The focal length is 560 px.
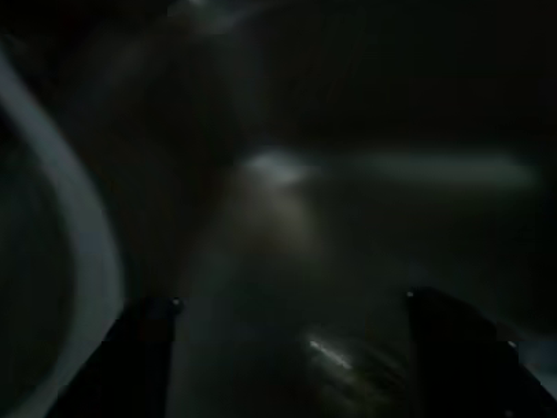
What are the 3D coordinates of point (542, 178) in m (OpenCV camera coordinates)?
(0.223, -0.025, 0.490)

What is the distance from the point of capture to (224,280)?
0.49 meters

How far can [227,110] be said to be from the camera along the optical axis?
0.50 metres

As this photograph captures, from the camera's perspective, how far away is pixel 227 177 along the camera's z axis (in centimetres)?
53.2

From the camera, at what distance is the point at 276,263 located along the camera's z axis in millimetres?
499

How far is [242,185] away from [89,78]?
7.53 inches

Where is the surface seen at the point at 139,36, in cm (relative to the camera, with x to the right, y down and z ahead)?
(-11.0, -13.6, 43.6)

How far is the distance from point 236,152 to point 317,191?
0.09m

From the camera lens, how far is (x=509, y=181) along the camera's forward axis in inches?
19.46

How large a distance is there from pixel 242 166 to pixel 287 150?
1.84 inches

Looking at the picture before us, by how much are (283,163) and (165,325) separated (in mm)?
459

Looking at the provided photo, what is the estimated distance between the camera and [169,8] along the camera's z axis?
0.46 m

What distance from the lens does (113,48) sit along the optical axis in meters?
0.42

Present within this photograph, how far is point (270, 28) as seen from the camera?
469mm

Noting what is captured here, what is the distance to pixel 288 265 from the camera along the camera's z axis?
0.50m

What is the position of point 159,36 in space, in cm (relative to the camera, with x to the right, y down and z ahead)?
(-9.5, -13.8, 44.4)
